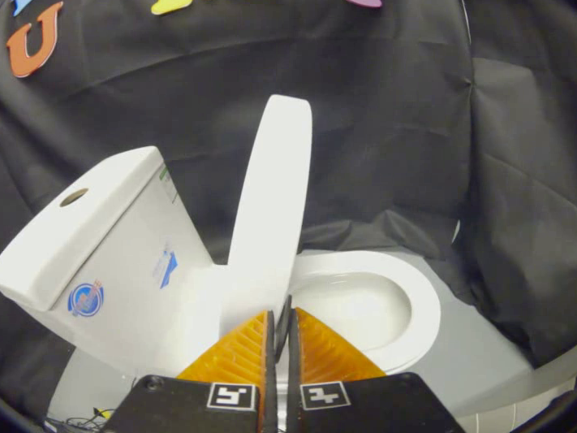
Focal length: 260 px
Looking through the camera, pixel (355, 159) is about 97.1 cm away.
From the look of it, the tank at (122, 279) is 27.5 cm from the camera.
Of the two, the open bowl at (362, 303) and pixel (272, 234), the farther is the open bowl at (362, 303).
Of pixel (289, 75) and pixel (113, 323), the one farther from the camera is pixel (289, 75).
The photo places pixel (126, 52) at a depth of 55.2 cm.
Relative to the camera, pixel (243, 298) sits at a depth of 13.7 cm.
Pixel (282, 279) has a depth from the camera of 13.7 cm.
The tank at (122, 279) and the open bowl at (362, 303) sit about 50.5 cm from each other.
